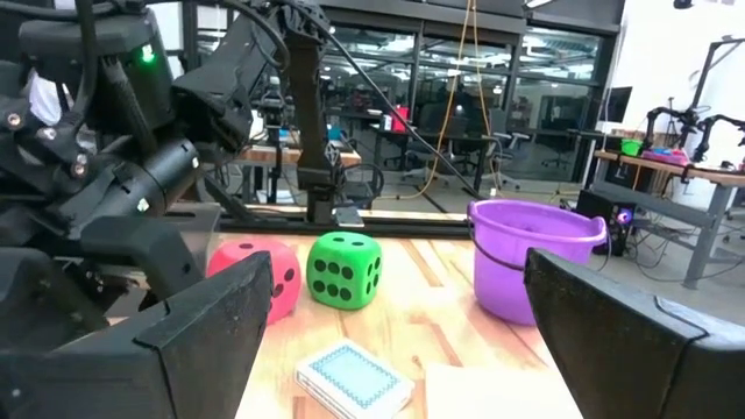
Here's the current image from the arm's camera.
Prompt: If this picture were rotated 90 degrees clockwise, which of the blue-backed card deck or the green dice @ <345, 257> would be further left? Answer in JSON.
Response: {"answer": "the blue-backed card deck"}

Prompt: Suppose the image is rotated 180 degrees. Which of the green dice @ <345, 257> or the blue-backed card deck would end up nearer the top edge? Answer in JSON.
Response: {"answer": "the blue-backed card deck"}

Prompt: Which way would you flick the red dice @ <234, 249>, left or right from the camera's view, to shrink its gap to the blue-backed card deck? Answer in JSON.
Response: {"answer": "right"}

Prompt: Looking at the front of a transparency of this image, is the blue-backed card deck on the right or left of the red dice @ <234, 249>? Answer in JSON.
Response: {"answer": "right"}

